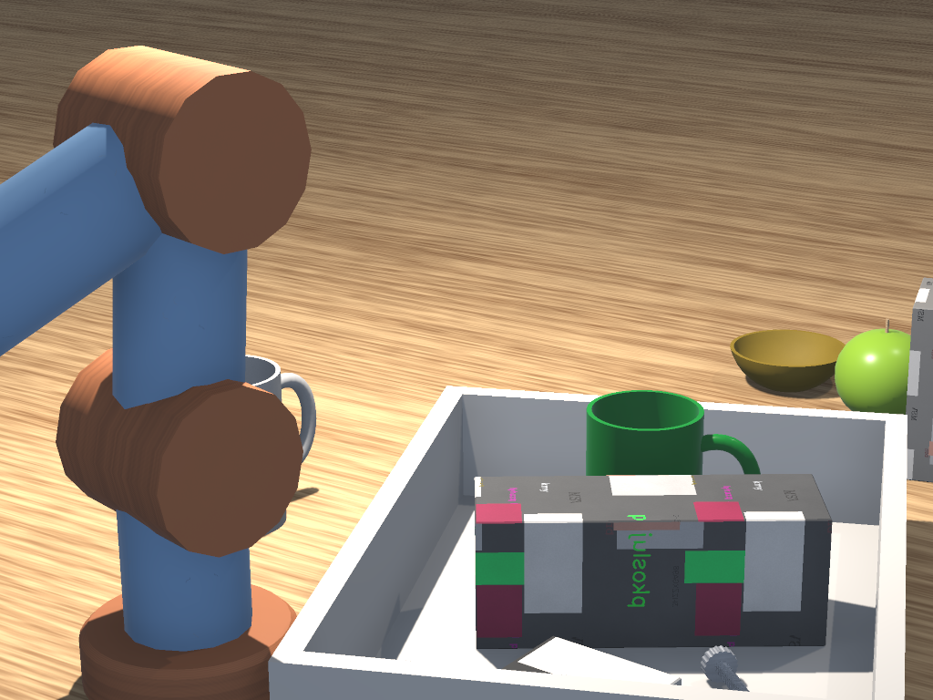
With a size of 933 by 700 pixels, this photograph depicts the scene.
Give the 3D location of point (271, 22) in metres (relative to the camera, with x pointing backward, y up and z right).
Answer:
(-3.185, 0.518, -0.308)

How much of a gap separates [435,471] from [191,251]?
30.6cm

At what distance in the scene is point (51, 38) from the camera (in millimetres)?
3061

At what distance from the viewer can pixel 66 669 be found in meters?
1.125

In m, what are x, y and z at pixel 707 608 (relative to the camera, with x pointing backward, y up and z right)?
(-1.128, -0.145, 0.135)

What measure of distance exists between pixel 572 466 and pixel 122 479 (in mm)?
385

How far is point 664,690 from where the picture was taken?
0.940 m

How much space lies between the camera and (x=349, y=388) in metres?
1.559

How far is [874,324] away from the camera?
5.579ft

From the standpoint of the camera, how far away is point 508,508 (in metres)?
1.130

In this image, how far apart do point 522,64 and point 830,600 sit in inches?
68.17

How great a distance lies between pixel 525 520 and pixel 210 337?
0.694 feet

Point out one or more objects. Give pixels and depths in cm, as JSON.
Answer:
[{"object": "bowl", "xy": [786, 358], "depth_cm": 158.7}]

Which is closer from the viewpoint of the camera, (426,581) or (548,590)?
(548,590)

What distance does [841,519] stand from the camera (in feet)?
4.262

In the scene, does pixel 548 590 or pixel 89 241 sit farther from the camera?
pixel 548 590

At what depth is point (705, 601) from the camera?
1127 mm

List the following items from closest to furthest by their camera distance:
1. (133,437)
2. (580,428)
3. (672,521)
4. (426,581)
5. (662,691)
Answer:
(662,691), (133,437), (672,521), (426,581), (580,428)
